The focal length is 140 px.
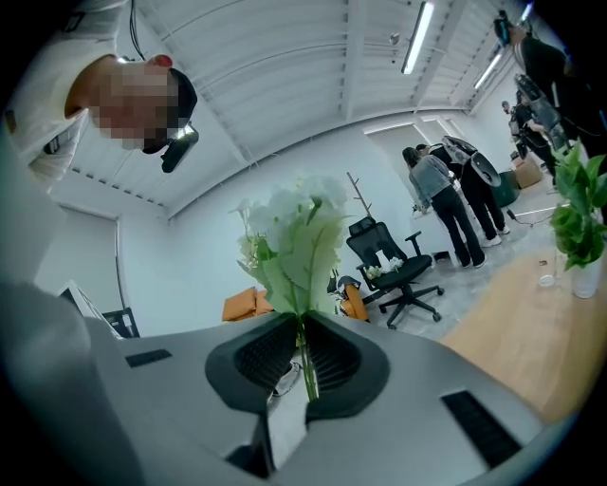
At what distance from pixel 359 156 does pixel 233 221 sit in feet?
7.69

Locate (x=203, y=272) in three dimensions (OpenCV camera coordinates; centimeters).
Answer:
(-163.3, 51.9, 207.6)

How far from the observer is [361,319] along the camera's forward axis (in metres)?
1.15

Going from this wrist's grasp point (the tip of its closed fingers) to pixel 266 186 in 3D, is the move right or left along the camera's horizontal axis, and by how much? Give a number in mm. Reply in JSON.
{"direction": "left", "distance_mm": 579}

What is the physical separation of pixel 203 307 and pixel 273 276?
2691mm

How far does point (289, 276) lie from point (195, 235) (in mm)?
2820

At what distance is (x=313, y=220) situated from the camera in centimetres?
10.0

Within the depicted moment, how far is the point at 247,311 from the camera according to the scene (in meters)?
1.64

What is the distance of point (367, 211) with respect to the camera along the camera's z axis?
1.79 metres

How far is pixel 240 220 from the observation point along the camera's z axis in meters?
2.15

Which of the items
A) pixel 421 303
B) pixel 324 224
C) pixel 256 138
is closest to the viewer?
pixel 324 224

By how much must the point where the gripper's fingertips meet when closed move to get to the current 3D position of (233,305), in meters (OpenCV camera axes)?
(-0.937, 0.825, 1.672)

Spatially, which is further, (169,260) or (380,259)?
(169,260)

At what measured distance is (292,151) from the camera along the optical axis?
2.25 m

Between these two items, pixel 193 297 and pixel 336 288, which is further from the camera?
pixel 193 297

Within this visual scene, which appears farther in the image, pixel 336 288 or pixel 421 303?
pixel 336 288

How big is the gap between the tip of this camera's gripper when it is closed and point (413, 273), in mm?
1197

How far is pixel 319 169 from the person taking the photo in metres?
2.14

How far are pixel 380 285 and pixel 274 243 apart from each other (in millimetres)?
1175

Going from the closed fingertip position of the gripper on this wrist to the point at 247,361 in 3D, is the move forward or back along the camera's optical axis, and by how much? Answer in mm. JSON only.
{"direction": "back", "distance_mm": 45}

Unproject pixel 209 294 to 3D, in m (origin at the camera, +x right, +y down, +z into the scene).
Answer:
(-1.505, 0.860, 2.009)

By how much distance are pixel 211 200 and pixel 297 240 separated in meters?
2.83

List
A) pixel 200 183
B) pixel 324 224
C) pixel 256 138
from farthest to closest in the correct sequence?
pixel 200 183 → pixel 256 138 → pixel 324 224

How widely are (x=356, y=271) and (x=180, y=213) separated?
3.34m

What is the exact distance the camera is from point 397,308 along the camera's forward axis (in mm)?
1096

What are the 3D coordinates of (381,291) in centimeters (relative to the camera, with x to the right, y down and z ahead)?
(109.6, 69.6, 177.9)

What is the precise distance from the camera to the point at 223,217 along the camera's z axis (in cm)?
219.9
